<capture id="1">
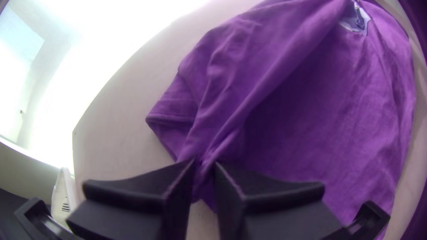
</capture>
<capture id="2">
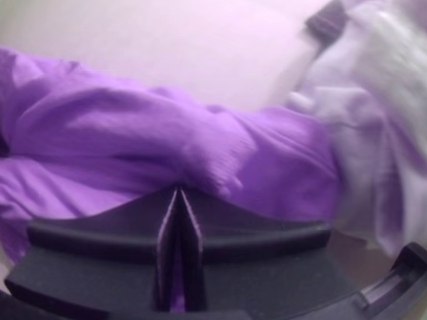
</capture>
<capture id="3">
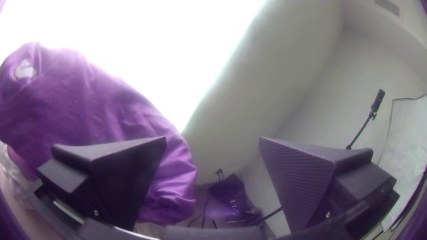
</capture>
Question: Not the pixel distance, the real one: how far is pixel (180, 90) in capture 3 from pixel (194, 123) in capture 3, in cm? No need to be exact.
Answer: About 24 centimetres

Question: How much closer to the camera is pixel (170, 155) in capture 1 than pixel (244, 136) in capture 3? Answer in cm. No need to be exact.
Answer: 87 centimetres

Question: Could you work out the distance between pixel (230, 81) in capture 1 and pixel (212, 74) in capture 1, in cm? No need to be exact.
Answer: About 2 centimetres

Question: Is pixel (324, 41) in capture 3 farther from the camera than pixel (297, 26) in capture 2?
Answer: Yep

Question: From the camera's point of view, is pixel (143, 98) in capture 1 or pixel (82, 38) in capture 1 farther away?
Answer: Pixel (82, 38) in capture 1

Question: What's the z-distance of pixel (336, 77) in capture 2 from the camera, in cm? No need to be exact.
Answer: About 12 centimetres

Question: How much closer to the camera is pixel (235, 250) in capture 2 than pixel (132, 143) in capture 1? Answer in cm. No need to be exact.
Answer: 15 centimetres

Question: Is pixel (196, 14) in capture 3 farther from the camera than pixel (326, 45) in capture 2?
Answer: Yep

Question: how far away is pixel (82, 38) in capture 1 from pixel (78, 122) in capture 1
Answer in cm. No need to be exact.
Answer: About 26 centimetres

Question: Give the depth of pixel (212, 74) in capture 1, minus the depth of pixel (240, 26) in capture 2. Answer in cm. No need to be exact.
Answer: -3 centimetres

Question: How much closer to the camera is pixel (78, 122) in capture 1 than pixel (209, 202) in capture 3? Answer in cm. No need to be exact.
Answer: 96 centimetres

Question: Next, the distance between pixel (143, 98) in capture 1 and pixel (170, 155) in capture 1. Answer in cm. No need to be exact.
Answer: About 11 centimetres

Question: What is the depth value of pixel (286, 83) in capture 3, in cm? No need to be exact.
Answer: About 88 centimetres

